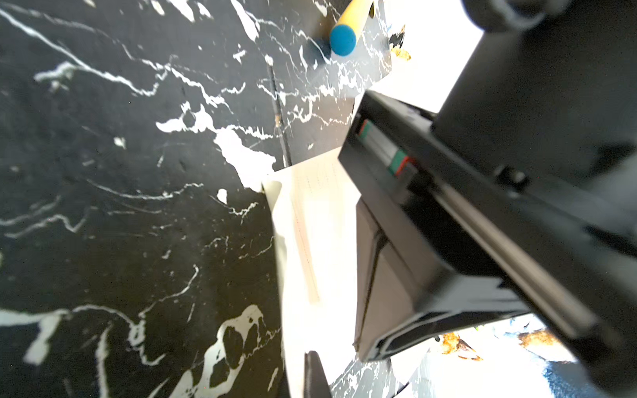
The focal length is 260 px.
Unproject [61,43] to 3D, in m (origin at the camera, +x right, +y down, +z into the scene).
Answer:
(-0.071, -0.040, 0.071)

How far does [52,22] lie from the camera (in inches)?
2.74

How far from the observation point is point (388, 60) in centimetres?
50.8

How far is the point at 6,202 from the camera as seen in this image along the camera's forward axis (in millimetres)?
57

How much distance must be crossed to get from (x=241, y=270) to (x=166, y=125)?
0.213 feet

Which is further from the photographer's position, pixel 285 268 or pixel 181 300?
pixel 285 268

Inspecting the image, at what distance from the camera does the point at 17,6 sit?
0.064 metres

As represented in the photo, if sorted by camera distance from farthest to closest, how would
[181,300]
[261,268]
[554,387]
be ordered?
1. [554,387]
2. [261,268]
3. [181,300]

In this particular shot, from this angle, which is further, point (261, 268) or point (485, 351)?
point (485, 351)

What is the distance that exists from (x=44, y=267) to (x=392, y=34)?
2.069ft

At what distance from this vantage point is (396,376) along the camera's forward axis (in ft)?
1.090

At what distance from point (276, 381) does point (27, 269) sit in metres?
0.115

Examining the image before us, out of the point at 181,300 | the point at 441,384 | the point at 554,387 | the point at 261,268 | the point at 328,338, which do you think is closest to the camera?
the point at 181,300

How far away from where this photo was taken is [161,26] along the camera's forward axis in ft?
0.323

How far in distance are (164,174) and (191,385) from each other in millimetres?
73

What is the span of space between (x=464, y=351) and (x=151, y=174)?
0.731 metres

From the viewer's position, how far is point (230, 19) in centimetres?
13.3

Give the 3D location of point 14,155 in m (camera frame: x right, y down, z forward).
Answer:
(-0.072, -0.010, 0.059)

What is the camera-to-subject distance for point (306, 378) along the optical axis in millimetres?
75

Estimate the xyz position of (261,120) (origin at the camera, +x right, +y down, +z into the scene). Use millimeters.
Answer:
(-32, -40, 147)

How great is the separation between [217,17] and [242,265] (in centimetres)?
11.0

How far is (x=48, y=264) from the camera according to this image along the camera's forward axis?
2.43 inches

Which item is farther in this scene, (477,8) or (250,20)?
(250,20)
